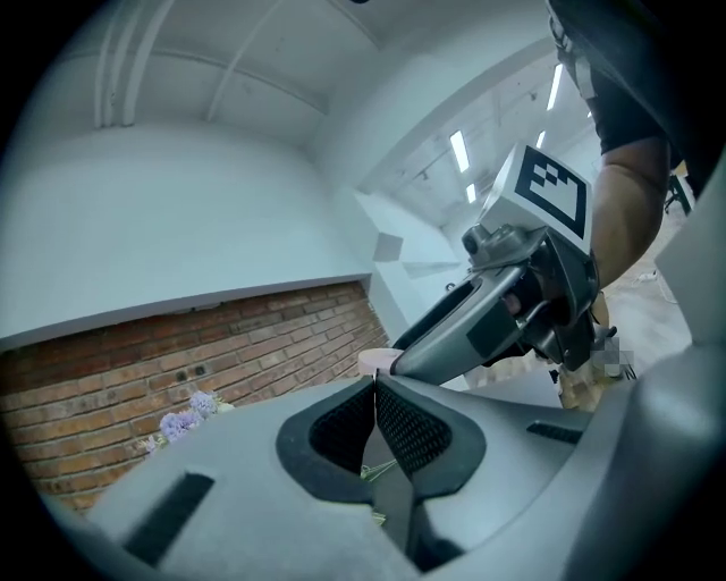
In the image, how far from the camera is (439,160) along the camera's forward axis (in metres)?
2.446

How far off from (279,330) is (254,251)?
0.371 metres

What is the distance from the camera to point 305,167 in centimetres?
136.3

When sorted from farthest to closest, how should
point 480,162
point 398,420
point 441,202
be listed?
1. point 441,202
2. point 480,162
3. point 398,420

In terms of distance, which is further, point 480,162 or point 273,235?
point 480,162

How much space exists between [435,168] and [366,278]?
2800 millimetres

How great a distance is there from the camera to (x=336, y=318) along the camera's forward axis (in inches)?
38.48

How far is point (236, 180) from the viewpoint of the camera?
741 millimetres

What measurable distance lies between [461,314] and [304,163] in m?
1.918

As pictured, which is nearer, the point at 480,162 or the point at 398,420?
the point at 398,420

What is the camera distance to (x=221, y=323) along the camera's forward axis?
0.553 meters

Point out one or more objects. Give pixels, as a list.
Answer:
- pink case (378,360)

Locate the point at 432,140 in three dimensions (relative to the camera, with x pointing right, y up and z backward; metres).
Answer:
(0.997, 2.319, -2.031)

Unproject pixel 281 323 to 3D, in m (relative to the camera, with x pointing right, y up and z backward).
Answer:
(-0.398, -0.153, -0.739)

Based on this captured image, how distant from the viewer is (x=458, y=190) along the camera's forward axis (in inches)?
135.32

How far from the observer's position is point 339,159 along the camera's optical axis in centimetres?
135.6

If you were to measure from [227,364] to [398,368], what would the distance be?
71.0 centimetres

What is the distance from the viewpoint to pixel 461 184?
10.680 feet
